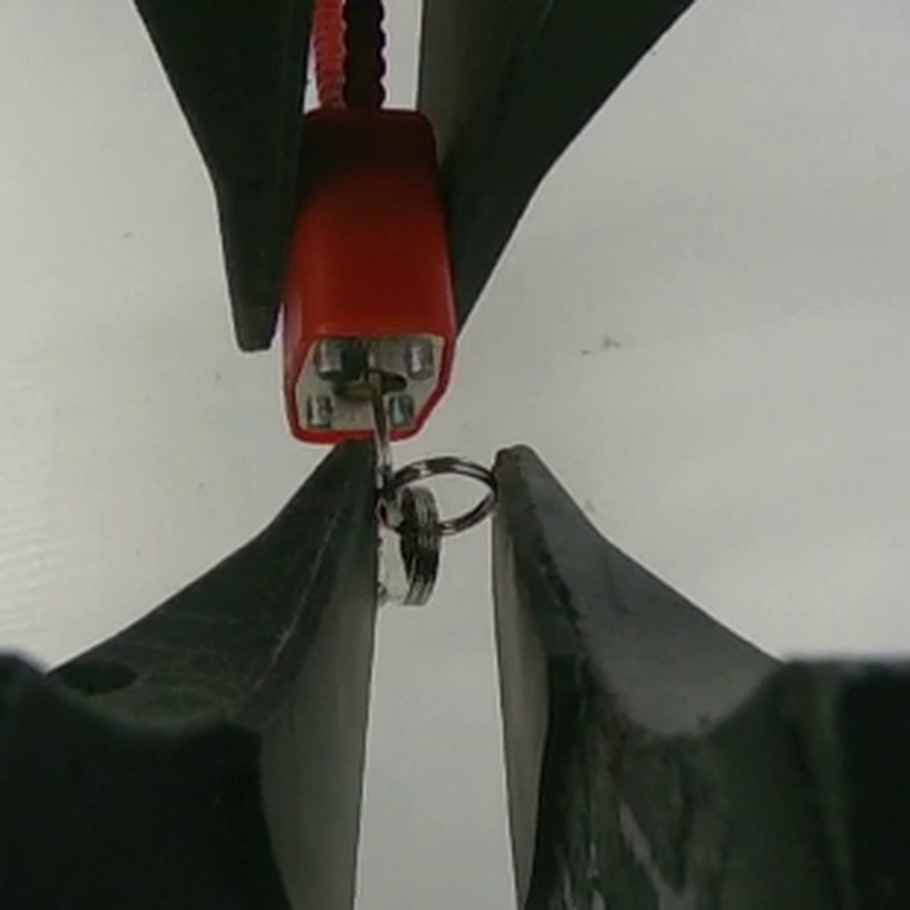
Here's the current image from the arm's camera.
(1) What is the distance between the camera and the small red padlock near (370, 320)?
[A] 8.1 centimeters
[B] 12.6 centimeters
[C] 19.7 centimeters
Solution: B
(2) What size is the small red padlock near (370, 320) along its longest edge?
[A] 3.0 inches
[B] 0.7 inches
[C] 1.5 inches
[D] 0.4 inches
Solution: C
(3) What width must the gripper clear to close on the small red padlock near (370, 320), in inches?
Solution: 0.7 inches
